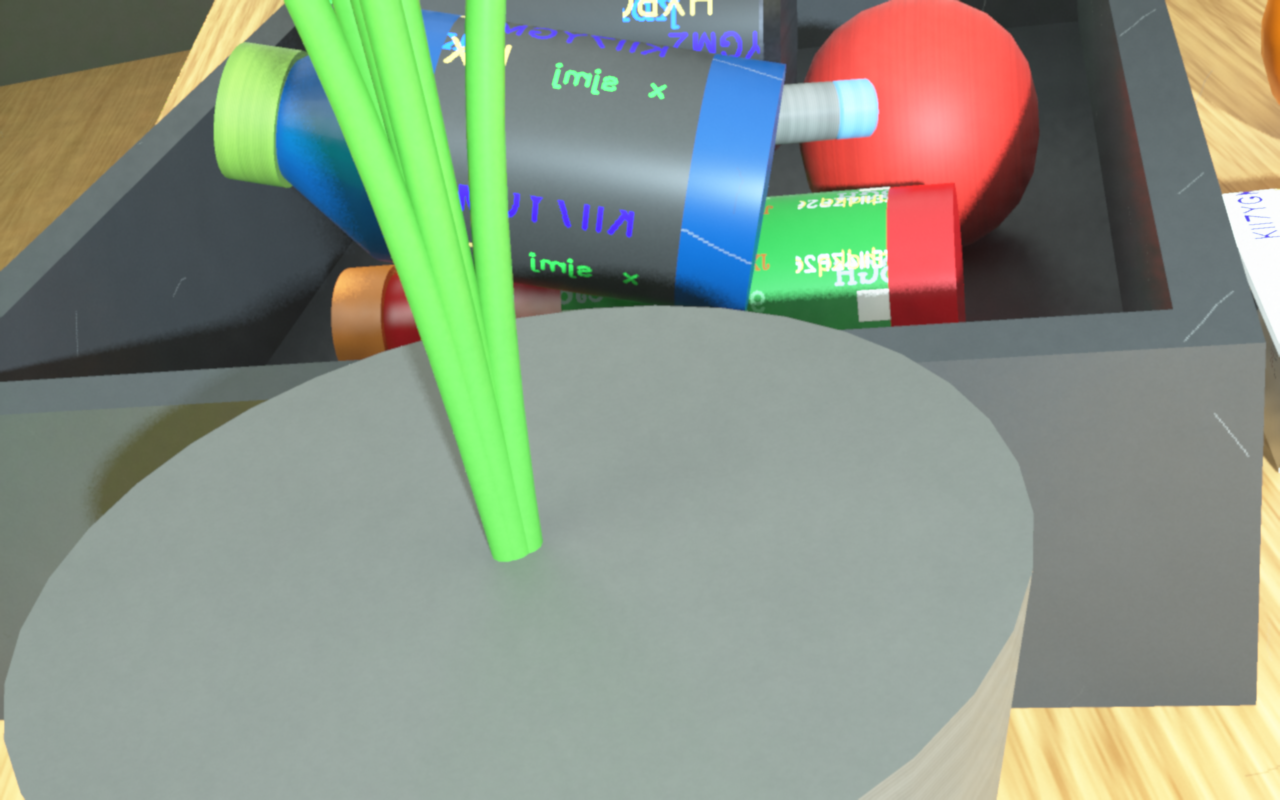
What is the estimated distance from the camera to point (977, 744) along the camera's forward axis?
171 millimetres

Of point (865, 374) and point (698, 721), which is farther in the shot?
point (865, 374)

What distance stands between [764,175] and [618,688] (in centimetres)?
18.3

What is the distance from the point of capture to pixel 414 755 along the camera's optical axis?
168mm

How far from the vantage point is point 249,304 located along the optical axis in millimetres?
473

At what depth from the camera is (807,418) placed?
211 mm

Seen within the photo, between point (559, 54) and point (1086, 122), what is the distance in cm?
24.4

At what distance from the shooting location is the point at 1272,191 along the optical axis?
416 millimetres

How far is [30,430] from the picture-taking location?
31.9cm

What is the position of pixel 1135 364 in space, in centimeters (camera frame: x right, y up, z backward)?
(8.0, 0.6, -27.4)

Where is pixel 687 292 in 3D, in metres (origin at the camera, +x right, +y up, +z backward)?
(0.010, 0.022, -0.354)

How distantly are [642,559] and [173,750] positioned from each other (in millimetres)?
54

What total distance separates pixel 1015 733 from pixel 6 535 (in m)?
0.198

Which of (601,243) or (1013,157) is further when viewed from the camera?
(1013,157)

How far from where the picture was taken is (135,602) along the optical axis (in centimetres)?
20.0

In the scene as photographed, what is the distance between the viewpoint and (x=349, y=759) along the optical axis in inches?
6.67

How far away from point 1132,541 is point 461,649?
0.495 feet

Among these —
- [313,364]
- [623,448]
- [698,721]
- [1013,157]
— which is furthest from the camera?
[1013,157]

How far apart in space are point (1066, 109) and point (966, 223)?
0.403ft

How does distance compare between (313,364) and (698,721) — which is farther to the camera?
(313,364)

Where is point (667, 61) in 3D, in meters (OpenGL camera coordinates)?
(0.006, 0.070, -0.350)

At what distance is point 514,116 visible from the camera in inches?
13.44

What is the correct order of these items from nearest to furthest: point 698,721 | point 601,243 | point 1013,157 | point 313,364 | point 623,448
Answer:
point 698,721, point 623,448, point 313,364, point 601,243, point 1013,157
